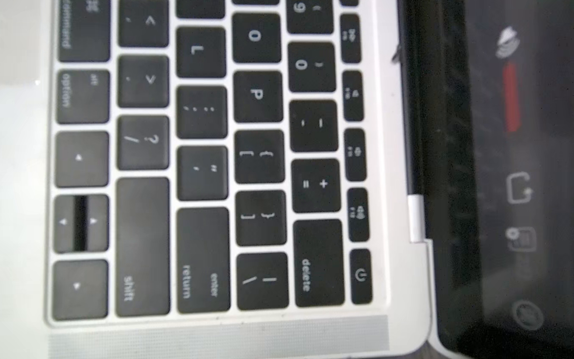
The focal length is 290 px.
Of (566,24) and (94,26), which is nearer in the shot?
(566,24)

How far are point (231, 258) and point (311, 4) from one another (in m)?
0.080

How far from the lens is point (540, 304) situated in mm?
61

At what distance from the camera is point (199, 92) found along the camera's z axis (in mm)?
92

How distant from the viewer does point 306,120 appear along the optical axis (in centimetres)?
9.3

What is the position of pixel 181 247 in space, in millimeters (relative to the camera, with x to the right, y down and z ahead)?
(-32, 19, 85)

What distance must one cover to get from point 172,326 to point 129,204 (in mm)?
36

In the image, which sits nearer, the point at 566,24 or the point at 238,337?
the point at 566,24

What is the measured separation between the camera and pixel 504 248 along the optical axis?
0.069m

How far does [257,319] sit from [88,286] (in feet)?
0.163

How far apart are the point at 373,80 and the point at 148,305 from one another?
0.096 meters

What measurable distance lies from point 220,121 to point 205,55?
20 millimetres

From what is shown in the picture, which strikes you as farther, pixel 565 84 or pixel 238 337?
pixel 238 337

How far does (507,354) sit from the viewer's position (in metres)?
0.066

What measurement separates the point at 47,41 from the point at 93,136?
3.0 cm

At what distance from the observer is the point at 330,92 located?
0.312 ft

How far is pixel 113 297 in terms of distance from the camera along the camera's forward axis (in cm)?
8.2

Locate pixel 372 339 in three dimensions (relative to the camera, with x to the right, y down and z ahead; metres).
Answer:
(0.027, 0.048, 0.085)

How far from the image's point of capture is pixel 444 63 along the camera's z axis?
0.285 feet

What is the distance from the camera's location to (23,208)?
8.5 cm

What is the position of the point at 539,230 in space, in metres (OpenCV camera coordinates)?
(0.058, 0.011, 0.062)
